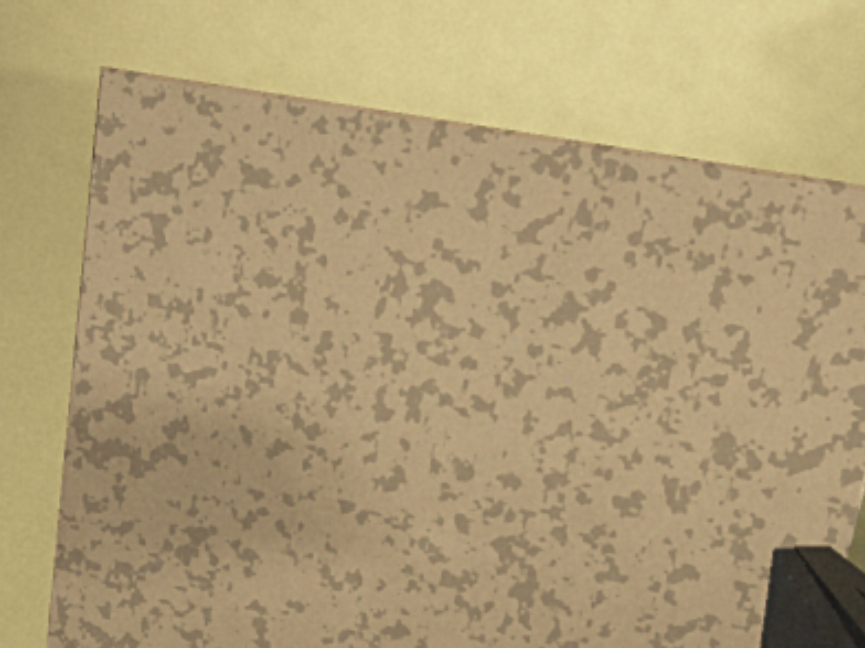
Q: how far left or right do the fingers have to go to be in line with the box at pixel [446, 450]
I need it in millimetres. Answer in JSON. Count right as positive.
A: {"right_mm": 9}
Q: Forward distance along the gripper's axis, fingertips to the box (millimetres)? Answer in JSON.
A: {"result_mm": 36}
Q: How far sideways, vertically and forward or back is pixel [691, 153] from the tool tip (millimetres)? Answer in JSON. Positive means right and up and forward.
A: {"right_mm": 44, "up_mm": 39, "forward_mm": 59}
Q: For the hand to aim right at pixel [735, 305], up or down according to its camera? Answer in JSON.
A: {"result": "up"}
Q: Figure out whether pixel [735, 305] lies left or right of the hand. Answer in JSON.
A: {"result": "right"}
